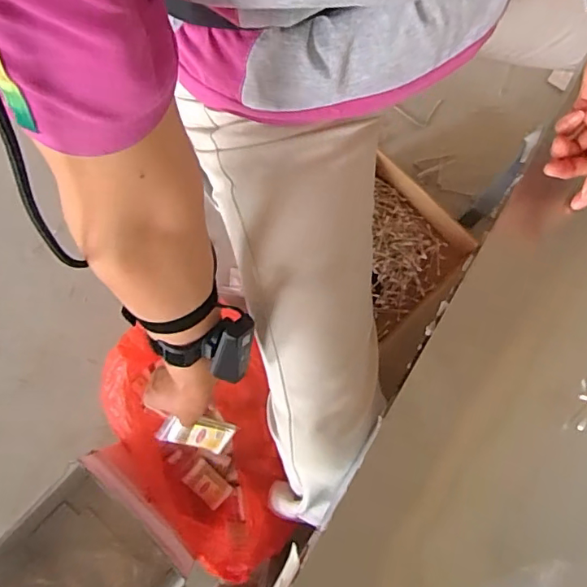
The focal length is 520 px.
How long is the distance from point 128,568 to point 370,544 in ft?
1.685

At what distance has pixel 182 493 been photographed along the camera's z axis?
0.834 metres

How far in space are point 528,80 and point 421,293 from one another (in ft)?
1.702

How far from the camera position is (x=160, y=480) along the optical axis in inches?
30.16

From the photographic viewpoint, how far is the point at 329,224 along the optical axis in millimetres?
504

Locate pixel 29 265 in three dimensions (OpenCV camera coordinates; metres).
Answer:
(-0.501, -0.053, 0.981)

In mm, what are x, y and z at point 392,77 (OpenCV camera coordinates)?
(78, -171, 409)

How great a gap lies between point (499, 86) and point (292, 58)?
874 millimetres

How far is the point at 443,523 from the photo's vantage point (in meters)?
1.074

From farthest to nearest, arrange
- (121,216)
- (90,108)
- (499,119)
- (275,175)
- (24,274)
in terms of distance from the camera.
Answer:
(499,119) → (24,274) → (275,175) → (121,216) → (90,108)

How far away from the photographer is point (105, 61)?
206 mm

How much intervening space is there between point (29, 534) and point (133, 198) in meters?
0.795

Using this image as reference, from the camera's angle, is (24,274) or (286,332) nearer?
(286,332)

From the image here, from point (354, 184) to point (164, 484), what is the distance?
0.528m

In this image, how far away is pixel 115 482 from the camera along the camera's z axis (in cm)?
72.2

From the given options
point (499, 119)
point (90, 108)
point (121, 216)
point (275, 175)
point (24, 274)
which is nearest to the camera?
point (90, 108)

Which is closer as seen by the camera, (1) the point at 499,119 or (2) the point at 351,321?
(2) the point at 351,321

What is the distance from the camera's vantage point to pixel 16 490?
874 mm

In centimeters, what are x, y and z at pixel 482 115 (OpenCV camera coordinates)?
(39.8, -37.4, 108.9)

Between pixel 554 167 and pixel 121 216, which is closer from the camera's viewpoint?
pixel 121 216

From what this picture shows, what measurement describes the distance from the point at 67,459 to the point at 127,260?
0.688 metres

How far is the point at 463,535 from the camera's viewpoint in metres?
1.045

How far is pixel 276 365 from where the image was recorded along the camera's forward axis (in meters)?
0.506
